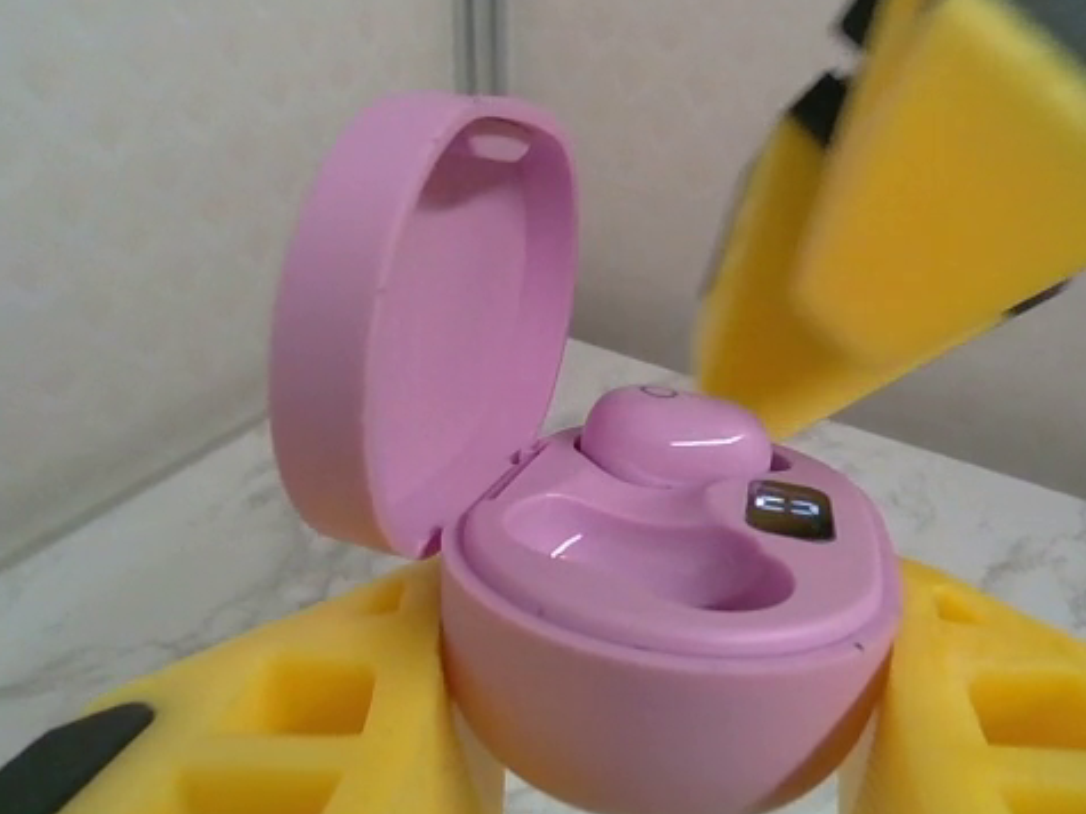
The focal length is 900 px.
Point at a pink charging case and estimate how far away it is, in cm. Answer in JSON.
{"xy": [611, 698], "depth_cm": 6.2}
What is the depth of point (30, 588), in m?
0.505
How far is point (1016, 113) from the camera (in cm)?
8.9
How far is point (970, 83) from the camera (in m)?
0.089
